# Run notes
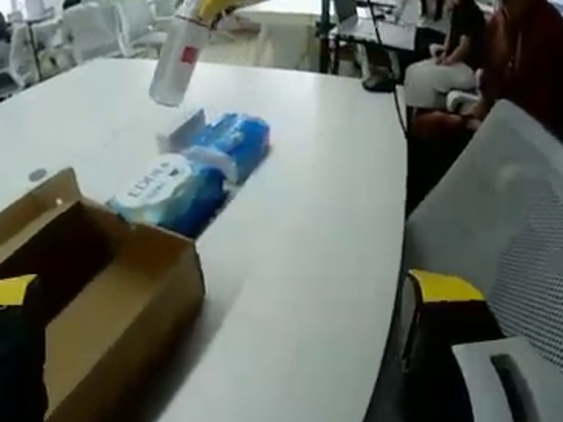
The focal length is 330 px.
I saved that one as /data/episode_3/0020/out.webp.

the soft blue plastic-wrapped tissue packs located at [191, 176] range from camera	15 inches
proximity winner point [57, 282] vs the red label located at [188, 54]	the red label located at [188, 54]
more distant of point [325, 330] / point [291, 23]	point [291, 23]
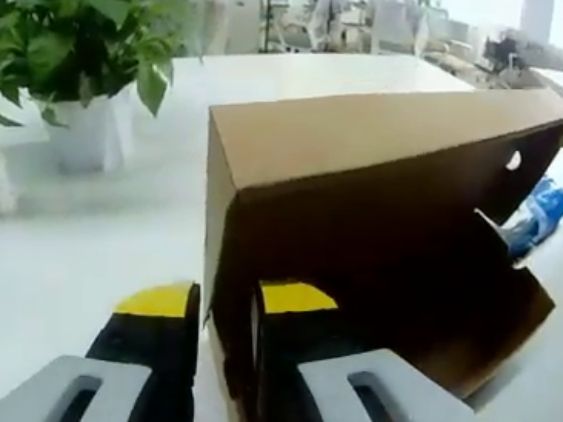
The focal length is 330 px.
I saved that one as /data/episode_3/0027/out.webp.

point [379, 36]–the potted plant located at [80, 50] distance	122 inches
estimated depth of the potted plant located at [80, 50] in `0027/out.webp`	12 inches
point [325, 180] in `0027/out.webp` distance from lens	4 inches
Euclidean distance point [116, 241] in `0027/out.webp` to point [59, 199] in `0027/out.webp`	5 inches
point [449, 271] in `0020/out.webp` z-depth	12 inches
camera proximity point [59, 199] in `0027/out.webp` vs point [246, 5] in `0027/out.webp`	point [59, 199] in `0027/out.webp`
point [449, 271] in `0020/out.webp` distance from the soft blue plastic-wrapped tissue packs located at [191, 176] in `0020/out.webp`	13 inches
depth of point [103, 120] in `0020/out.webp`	25 inches
